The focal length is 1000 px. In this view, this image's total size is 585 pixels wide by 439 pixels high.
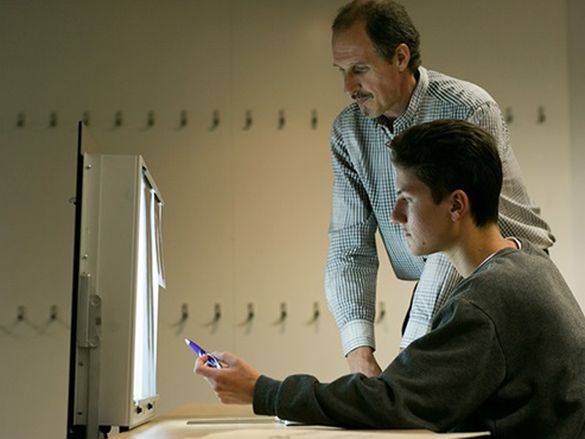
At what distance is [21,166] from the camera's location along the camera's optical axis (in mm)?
4623

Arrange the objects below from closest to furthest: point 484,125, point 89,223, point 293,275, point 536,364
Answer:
point 536,364, point 89,223, point 484,125, point 293,275

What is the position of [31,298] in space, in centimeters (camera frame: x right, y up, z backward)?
(-118, -36, -454)

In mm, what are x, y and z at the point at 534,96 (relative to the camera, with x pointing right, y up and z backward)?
(1113, 565, -4622)

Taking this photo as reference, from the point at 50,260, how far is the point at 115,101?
0.79 metres

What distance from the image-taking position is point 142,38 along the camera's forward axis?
15.4ft

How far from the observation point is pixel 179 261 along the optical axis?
14.9ft

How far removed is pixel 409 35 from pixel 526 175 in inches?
98.7

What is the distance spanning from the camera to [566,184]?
456 cm

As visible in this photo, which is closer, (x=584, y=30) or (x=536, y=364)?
(x=536, y=364)

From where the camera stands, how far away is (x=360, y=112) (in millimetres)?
2310

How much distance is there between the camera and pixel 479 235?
1.56m

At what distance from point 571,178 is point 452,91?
8.50 ft

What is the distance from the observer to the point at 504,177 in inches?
78.9

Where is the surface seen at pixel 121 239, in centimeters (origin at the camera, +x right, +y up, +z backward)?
(-28, -3, -164)

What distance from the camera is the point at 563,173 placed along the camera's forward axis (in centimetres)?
456

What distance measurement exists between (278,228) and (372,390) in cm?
322

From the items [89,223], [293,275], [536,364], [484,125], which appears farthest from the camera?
[293,275]

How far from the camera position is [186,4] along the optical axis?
4703 mm

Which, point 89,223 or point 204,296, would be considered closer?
point 89,223

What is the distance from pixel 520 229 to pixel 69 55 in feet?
10.5

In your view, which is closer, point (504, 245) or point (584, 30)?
point (504, 245)

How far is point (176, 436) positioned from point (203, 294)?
3205 mm
